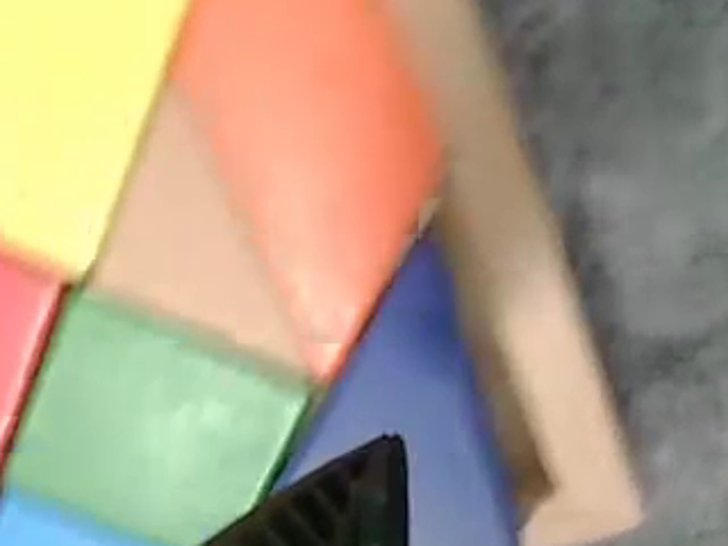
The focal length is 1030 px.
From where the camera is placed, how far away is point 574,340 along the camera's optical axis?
0.141 metres

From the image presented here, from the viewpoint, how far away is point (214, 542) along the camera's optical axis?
105 mm

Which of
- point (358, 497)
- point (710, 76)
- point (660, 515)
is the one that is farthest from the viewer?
point (660, 515)

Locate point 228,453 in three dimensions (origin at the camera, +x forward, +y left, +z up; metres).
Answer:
(0.155, 0.020, -0.027)

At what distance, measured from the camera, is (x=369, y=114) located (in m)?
0.132

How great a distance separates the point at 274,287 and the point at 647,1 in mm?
63

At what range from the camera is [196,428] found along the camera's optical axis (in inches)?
6.07

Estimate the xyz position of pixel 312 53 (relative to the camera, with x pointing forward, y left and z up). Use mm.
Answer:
(130, 6, 27)

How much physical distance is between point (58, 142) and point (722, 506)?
0.113 metres

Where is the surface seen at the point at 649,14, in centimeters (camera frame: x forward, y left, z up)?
(13.4, -3.8, 3.4)

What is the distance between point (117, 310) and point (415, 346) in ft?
0.139

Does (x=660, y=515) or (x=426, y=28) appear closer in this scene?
(x=426, y=28)

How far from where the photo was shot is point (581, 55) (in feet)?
0.451

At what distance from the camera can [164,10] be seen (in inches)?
5.15

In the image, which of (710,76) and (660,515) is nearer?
(710,76)

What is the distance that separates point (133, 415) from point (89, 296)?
0.019 metres

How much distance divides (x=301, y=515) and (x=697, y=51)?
0.079m

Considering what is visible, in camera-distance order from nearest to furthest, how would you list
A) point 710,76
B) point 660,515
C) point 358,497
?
point 358,497 → point 710,76 → point 660,515

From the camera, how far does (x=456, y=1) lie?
12.7 cm

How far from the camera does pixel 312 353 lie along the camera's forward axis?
146 mm

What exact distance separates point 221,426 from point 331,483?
0.130 ft

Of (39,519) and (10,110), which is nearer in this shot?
(10,110)

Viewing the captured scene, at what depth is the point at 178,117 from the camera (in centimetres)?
13.6
